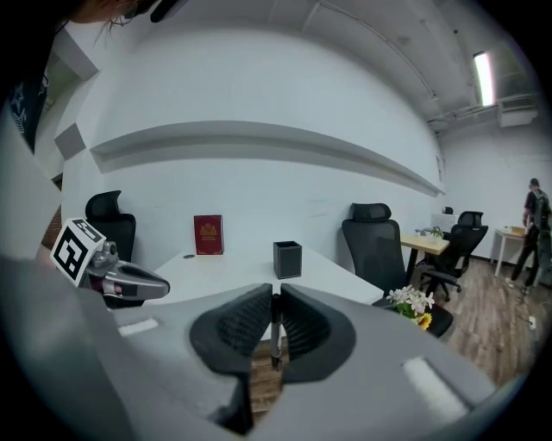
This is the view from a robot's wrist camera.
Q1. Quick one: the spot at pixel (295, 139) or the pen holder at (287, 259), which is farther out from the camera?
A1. the spot at pixel (295, 139)

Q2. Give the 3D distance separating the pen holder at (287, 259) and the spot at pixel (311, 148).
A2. roughly 31.9 inches

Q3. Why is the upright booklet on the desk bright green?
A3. It isn't green; the upright booklet is dark red with gold markings.

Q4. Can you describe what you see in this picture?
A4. Your gripper faces a white desk in an office, with a dark red booklet and a black open-topped container on it, office chairs and flowers nearby, and a person standing at the far right.

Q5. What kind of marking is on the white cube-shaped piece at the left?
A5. A black-and-white square fiducial-style pattern

